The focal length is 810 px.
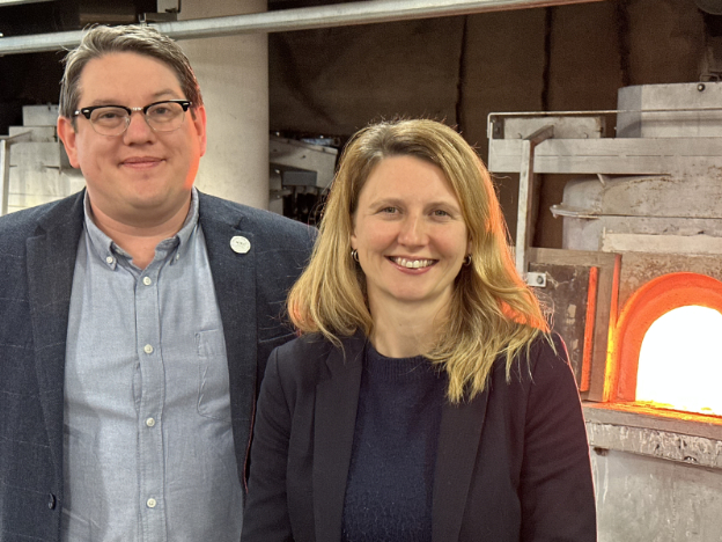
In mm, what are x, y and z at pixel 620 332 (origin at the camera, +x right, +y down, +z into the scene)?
(1001, 239, 3109)

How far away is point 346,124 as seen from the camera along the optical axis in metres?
4.32

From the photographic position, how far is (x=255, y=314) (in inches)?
74.6

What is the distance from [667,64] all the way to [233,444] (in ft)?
8.55

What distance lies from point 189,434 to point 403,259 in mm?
660

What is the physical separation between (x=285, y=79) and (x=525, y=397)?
10.8 ft

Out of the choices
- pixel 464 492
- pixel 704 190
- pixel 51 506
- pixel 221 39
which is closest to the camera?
pixel 464 492

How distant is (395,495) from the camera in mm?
1486

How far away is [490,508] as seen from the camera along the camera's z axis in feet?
4.73

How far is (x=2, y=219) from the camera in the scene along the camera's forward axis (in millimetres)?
1968

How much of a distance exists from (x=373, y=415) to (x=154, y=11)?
10.8 feet

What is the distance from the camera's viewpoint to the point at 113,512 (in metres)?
1.79

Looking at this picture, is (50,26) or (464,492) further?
(50,26)

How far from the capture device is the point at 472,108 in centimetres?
394

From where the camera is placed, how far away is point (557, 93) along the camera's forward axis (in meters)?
3.71

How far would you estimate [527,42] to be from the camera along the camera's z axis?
3.74m

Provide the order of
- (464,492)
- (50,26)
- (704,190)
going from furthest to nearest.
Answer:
(50,26) > (704,190) > (464,492)

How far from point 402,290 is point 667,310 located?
1892 mm

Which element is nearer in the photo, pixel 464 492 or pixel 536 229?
pixel 464 492

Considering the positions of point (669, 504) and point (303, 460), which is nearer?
point (303, 460)

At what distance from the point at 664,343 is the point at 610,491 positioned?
619 mm

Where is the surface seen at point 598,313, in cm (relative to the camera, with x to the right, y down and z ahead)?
(91, 16, 310)

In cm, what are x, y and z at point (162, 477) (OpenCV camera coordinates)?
(-44, 46, 178)
